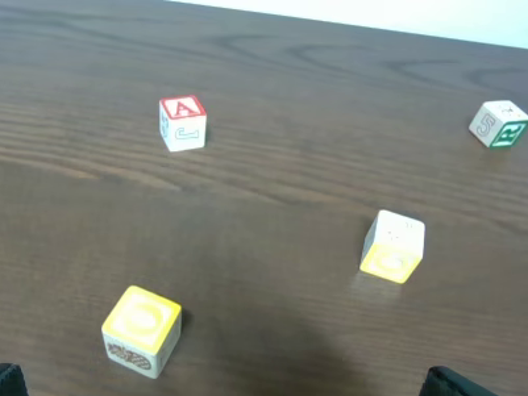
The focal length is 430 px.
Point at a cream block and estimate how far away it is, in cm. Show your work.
Location: (394, 246)
Edges: (383, 277), (404, 216)
Span in the image = √((404 − 383)² + (277 − 216)²) = 65 px
Physical span ≈ 4.1 cm
Distance = focal length × physical span ÷ span in the image = 430 × 4.1 ÷ 65 = 27.1 cm
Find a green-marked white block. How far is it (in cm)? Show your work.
Location: (501, 124)
Edges: (479, 109), (517, 138)
Span in the image = √((517 − 479)² + (138 − 109)²) = 48 px
Physical span ≈ 4.2 cm
Distance = focal length × physical span ÷ span in the image = 430 × 4.2 ÷ 48 = 37.6 cm
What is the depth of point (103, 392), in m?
0.214
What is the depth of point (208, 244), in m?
0.284
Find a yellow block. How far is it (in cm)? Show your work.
Location: (142, 330)
Edges: (124, 364), (158, 295)
Span in the image = √((158 − 124)² + (364 − 295)²) = 77 px
Physical span ≈ 4.0 cm
Distance = focal length × physical span ÷ span in the image = 430 × 4.0 ÷ 77 = 22.3 cm
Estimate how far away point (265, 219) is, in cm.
30.4
